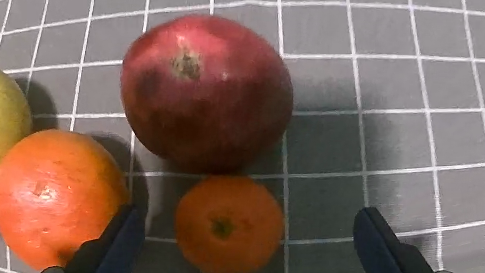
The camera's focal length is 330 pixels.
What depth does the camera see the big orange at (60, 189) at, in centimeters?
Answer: approx. 10.9 centimeters
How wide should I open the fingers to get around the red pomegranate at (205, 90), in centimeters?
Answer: approx. 6.4 centimeters
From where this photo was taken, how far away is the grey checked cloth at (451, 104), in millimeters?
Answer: approx. 160 millimeters
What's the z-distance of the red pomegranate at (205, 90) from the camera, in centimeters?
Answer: approx. 11.3 centimeters
